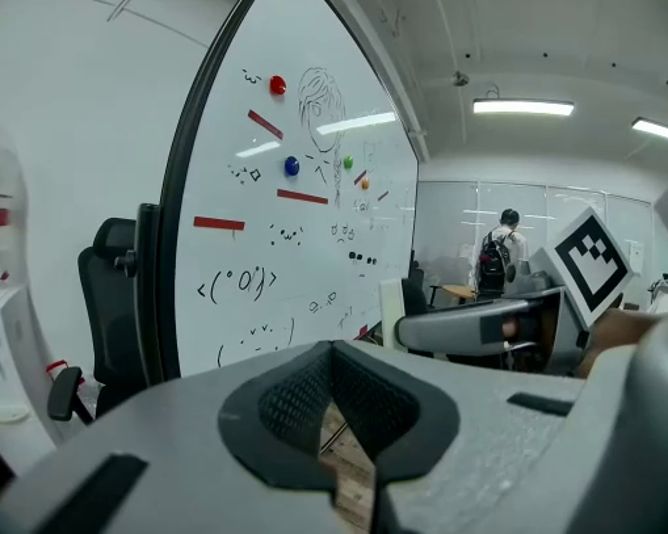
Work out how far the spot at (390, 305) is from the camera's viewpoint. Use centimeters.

It's about 16.4 centimeters away.

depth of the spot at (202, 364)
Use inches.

8.3 inches, roughly.

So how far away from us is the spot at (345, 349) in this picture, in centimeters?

I'd say 10.2 centimeters.

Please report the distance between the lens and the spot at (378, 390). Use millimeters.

Approximately 74 millimeters.

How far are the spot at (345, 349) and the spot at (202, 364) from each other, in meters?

Straight line: 0.217 meters.

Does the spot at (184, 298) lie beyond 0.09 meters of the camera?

Yep

